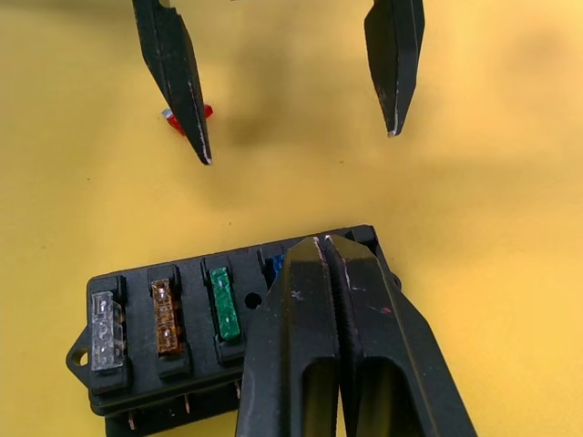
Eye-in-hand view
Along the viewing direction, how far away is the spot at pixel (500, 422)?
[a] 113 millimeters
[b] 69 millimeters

a

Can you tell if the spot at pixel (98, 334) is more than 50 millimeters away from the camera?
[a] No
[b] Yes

b

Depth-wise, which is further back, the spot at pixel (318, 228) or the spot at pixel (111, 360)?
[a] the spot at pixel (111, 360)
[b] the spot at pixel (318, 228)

b

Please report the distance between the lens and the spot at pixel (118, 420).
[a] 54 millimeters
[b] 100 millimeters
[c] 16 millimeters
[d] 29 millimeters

b

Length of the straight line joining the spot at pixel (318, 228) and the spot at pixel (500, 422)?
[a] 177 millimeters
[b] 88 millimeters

b

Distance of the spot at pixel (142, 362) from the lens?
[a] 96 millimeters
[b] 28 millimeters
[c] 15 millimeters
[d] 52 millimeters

a

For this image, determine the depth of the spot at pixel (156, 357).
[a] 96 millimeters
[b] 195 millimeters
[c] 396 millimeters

a

